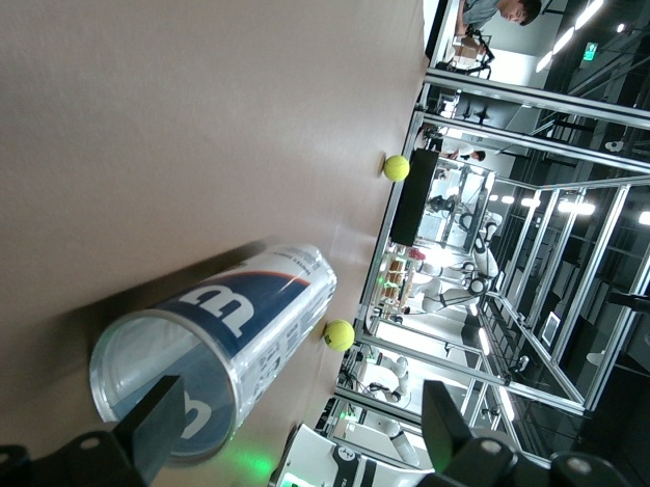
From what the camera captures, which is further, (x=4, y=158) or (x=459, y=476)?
(x=4, y=158)

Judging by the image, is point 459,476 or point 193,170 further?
point 193,170

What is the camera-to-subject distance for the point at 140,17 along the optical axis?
161 mm

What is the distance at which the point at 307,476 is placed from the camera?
770 millimetres

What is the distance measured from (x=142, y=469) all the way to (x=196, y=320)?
8.4cm

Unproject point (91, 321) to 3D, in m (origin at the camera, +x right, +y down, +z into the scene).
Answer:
(-0.105, 0.035, 0.181)

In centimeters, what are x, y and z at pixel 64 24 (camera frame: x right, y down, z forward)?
(-8.5, -7.1, 13.2)

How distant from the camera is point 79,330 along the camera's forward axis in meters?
0.175

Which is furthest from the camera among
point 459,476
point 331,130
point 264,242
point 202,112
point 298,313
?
point 331,130

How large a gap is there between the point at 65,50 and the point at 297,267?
19.6 cm

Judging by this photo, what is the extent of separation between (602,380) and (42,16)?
2.493 metres

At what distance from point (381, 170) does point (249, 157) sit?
79.7 centimetres

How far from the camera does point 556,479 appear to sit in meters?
0.092

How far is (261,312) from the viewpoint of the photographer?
0.769 feet

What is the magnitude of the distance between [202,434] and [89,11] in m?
0.189

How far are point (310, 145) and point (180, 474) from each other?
0.321 metres

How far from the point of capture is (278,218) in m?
0.386

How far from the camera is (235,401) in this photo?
0.196m

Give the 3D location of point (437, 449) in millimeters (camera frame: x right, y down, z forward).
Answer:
(35, 65, 124)

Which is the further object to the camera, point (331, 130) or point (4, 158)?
point (331, 130)

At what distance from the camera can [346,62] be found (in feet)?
1.510

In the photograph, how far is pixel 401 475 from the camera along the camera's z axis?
79.3 centimetres

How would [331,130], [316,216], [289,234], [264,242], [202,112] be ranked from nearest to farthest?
1. [202,112]
2. [264,242]
3. [289,234]
4. [331,130]
5. [316,216]
